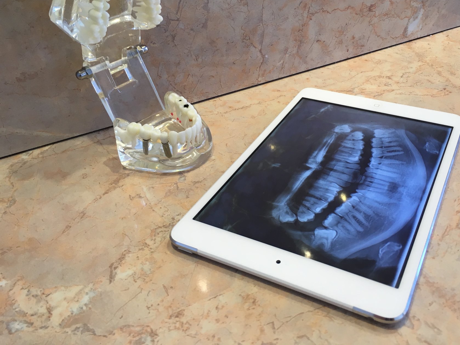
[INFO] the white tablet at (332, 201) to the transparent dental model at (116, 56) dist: 18 centimetres
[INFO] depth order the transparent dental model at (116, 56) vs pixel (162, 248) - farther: the transparent dental model at (116, 56)
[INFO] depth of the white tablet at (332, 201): 39 centimetres
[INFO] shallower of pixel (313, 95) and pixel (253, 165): pixel (253, 165)
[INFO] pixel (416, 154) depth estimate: 42 centimetres
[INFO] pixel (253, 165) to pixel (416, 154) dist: 11 centimetres
